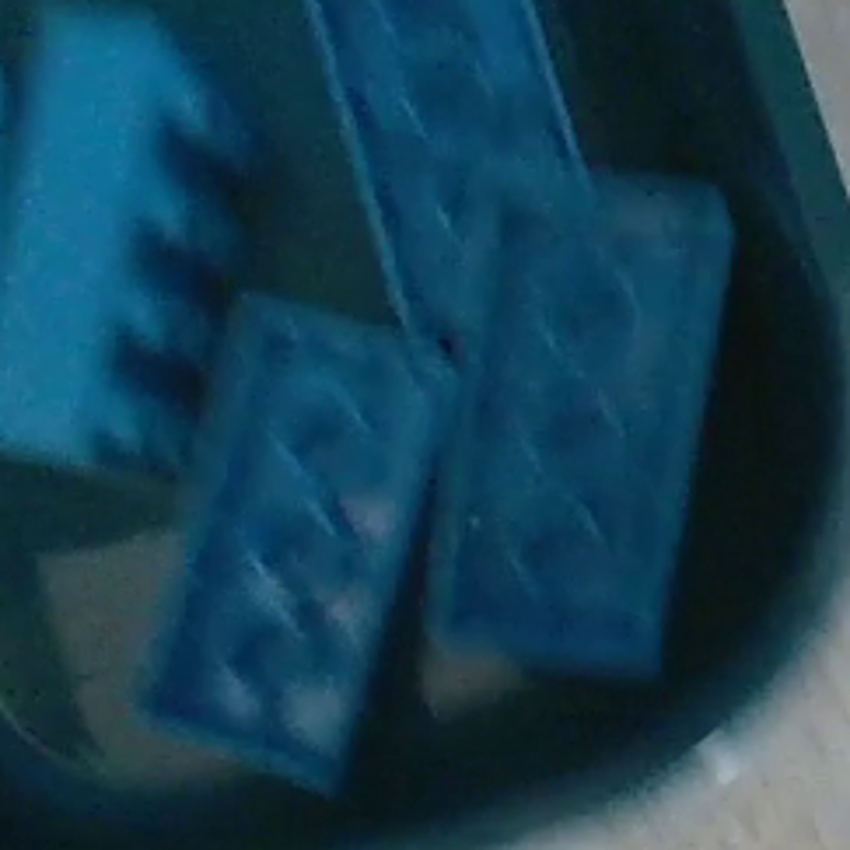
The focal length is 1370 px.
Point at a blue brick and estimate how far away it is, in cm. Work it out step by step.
Position in the image: (599, 278)
Edge pixels: (552, 669), (607, 175)
Size in pixels = √((607 - 552)² + (669 - 175)²) = 497 px
Physical size ≈ 6.6 cm
Depth = focal length · physical size / size in pixels = 1370 · 6.6 / 497 = 18.2 cm
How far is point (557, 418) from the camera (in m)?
0.186
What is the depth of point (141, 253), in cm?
19.9
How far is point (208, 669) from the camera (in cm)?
20.4
